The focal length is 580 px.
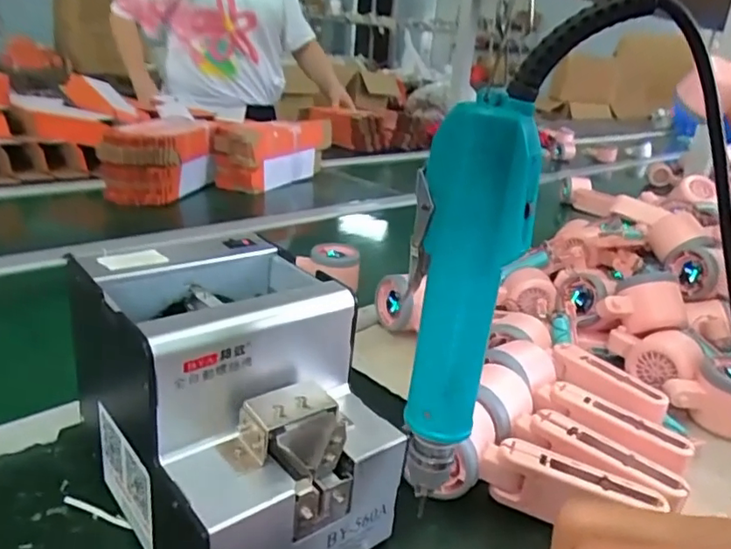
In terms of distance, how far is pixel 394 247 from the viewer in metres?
1.13

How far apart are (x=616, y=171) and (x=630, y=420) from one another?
1575 mm

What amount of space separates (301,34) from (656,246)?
134.9 cm

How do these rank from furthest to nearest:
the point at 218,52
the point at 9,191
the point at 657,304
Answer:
the point at 218,52 → the point at 9,191 → the point at 657,304

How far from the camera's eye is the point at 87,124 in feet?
3.69

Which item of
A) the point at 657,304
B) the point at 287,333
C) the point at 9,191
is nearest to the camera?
the point at 287,333

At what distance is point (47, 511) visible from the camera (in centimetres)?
34.7

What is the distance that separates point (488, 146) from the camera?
230mm

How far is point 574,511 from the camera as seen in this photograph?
214mm

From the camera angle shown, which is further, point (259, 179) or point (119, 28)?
point (119, 28)

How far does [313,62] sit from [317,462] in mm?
1638

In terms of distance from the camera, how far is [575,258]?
671mm

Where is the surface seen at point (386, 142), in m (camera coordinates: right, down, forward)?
(0.063, -0.393, 1.719)

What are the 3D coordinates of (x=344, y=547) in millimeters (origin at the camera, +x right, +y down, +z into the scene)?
(-11, 152, 322)

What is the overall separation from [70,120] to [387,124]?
86.2 cm

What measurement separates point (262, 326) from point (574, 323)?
386 mm

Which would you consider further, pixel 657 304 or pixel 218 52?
pixel 218 52

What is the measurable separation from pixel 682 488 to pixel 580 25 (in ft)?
0.98

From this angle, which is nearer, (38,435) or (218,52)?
(38,435)

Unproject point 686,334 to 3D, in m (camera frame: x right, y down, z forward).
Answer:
(0.304, 0.057, 0.549)

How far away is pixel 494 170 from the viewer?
234mm

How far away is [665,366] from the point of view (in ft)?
1.70

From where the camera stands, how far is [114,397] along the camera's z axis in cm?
38.7
